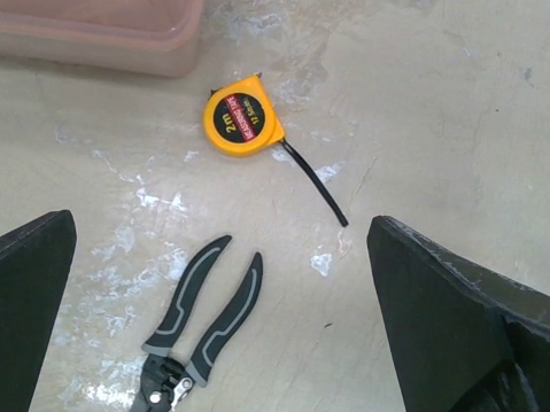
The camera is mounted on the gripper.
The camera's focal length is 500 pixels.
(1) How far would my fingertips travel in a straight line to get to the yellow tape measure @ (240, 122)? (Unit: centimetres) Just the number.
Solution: 24.2
